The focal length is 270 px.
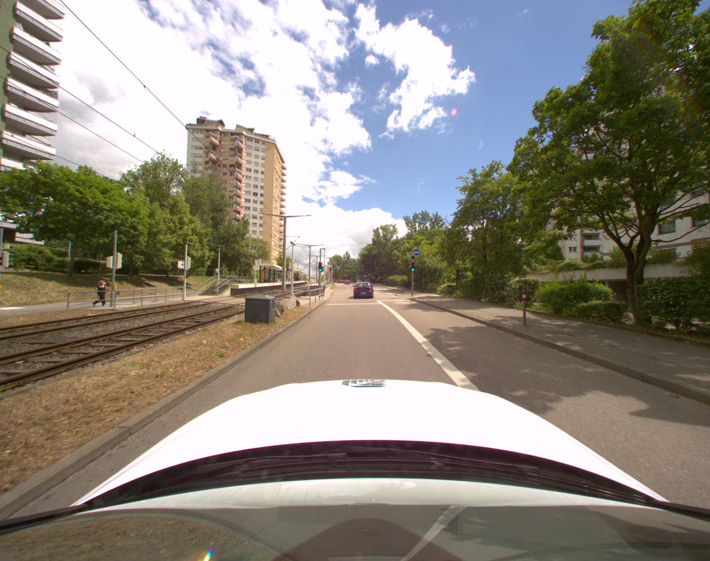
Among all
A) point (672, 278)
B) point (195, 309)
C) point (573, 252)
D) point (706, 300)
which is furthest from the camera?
point (573, 252)

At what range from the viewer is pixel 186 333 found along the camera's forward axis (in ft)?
24.5

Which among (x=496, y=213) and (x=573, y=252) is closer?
(x=496, y=213)

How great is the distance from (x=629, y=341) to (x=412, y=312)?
24.5ft

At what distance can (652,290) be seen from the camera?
6499 mm

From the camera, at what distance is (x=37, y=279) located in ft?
61.0

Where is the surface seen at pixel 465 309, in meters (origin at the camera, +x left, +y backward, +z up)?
(-4.87, -12.25, -1.39)

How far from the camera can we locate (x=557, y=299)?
31.5 feet

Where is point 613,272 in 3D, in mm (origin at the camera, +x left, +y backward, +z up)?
(-21695, -22682, 515)

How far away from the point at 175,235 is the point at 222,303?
17503mm

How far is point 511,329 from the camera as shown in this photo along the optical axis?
7426 millimetres

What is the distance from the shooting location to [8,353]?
5.64 m

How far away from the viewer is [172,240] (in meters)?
27.3

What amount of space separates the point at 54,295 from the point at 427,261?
29065 mm

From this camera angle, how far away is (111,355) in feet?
18.3

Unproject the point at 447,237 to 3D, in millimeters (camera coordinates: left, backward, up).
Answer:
(-5642, -17049, 2652)

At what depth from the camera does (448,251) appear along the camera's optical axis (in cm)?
1798

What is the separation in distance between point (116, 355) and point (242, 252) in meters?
50.4

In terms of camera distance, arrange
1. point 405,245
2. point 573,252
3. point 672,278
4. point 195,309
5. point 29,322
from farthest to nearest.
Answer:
point 573,252
point 405,245
point 195,309
point 29,322
point 672,278

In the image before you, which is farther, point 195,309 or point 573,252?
point 573,252

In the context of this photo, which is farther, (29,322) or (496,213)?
(496,213)

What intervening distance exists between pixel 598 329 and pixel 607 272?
22284 mm

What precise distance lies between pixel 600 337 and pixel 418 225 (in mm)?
71330
